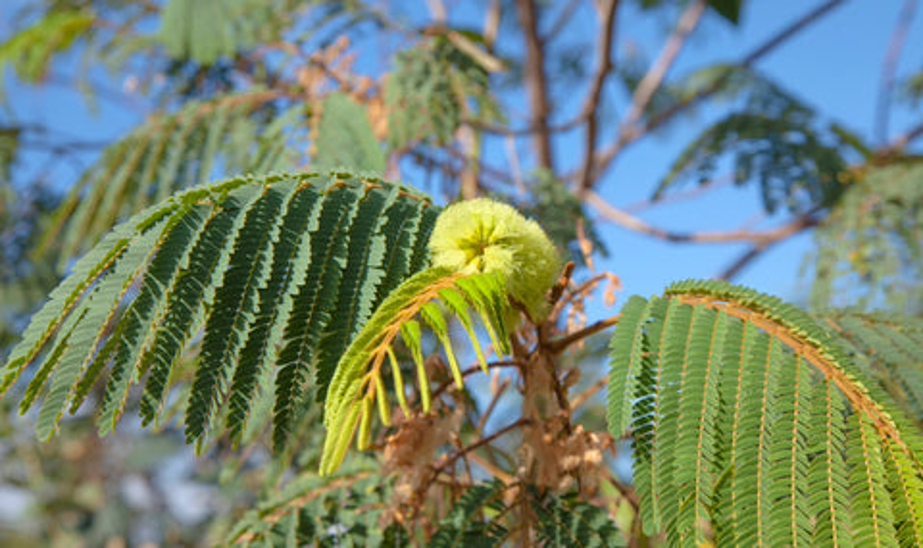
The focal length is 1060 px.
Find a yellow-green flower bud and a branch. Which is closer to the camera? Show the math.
Yellow-green flower bud: at (497, 247), depth ≈ 28.5 cm
Branch: at (702, 235), depth ≈ 71.4 cm
Comparison: 28.5 < 71.4
Answer: yellow-green flower bud
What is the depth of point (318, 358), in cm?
28.8
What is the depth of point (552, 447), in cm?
31.8
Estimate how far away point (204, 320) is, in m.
0.28
